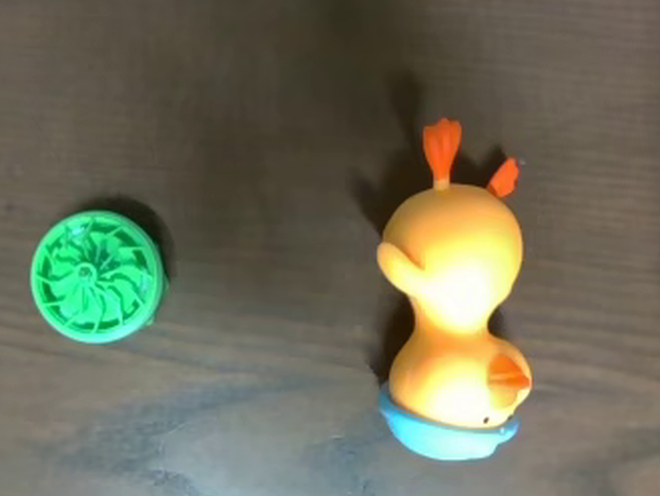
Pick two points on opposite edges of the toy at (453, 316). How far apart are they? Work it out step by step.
True span ≈ 12.3 cm
Edges: (451, 121), (456, 458)
Span in pixels = √((456 − 451)² + (458 − 121)²) = 337 px
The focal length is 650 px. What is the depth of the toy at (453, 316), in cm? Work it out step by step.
Distance from the camera = focal length × true span / span in pixels = 650 × 12.3 / 337 = 23.7 cm
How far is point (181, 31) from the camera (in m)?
0.280
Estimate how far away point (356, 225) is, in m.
0.281
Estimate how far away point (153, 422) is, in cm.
28.1
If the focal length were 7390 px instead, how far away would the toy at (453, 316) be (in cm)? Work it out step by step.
Distance from the camera = focal length × true span / span in pixels = 7390 × 12.3 / 337 = 269.7 cm
